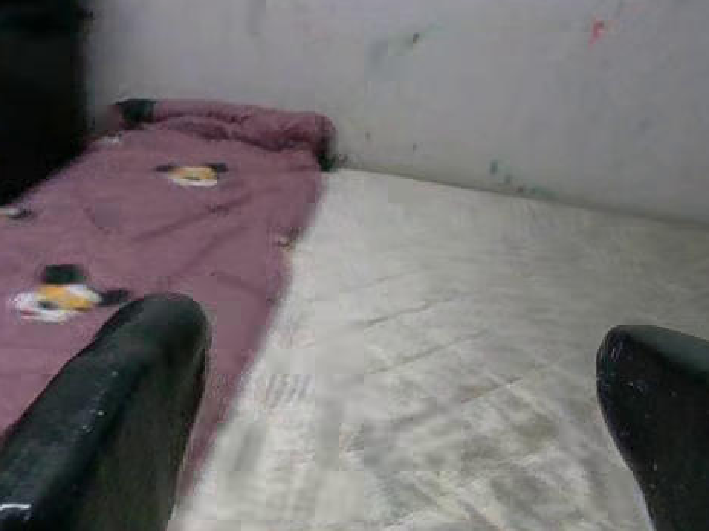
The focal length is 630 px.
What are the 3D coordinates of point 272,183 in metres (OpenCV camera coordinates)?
(-0.158, -0.157, 1.223)

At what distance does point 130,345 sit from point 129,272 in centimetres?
83.1

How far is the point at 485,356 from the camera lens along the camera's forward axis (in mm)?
825

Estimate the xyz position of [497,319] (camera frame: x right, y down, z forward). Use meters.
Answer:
(0.212, 0.081, 0.916)

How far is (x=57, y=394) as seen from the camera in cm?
6.9

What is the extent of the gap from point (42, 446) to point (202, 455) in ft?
1.87

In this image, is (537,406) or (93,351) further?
(537,406)

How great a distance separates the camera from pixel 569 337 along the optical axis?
35.30 inches

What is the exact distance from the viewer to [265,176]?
4.097ft

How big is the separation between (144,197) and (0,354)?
46.5 centimetres

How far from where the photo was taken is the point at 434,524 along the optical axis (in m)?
0.56

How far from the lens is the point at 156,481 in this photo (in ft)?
0.26

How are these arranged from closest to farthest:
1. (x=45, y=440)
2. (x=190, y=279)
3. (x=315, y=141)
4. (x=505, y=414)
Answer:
(x=45, y=440) → (x=505, y=414) → (x=190, y=279) → (x=315, y=141)

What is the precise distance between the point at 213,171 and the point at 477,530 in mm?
880

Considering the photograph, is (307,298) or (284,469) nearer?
(284,469)

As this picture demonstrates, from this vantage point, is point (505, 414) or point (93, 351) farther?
point (505, 414)

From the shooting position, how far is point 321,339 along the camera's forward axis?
2.658 ft

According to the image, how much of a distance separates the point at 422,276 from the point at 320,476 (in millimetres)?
476

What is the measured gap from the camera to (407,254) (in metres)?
1.08

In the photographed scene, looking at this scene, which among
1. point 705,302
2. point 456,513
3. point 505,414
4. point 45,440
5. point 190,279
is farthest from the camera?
point 705,302

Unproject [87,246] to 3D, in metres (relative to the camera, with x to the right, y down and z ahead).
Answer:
(-0.387, -0.027, 0.916)

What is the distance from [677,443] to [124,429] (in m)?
0.07

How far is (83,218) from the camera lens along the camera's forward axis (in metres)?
0.99
